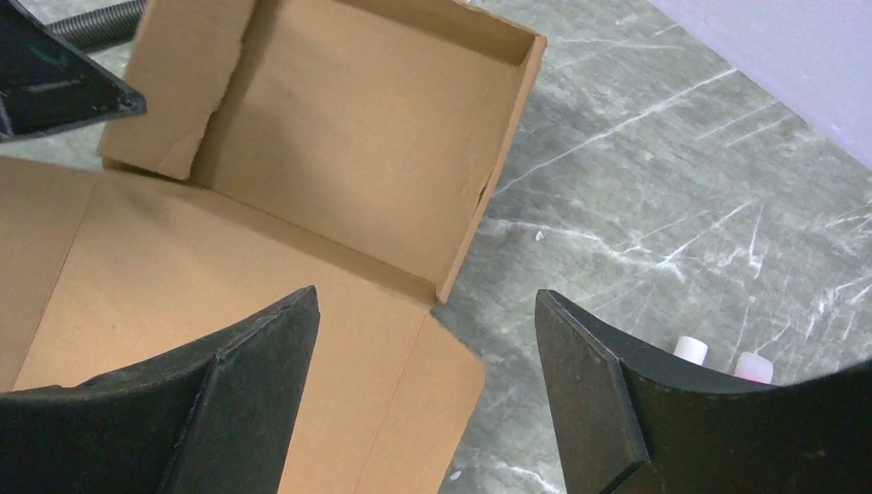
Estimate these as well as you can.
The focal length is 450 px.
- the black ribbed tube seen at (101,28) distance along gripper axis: 31.6 cm
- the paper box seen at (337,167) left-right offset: 8.3 cm left
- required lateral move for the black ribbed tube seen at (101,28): left
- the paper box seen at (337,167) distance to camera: 36.9 cm
